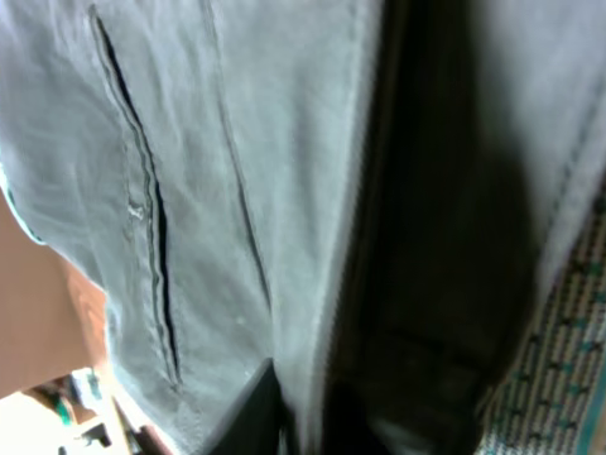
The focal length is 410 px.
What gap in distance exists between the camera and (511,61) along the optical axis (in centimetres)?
7.1

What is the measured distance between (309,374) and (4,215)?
0.881 m

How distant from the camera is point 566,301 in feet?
0.251

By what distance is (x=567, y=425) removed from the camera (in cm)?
8.4

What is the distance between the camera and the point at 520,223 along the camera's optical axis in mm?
78

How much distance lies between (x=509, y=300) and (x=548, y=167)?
0.092 feet

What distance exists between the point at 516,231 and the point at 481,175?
0.013 metres

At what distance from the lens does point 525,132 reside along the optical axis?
0.073 metres

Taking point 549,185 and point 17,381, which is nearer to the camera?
point 549,185

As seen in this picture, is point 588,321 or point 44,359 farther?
point 44,359

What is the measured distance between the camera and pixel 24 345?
779 mm

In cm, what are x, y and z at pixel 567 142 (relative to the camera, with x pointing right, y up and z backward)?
(4.5, 1.4, -6.9)

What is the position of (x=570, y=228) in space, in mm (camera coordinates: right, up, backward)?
(48, 0, -73)

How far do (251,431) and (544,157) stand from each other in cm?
6.7

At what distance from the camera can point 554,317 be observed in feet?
0.259

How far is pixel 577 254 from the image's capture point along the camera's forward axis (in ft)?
0.240
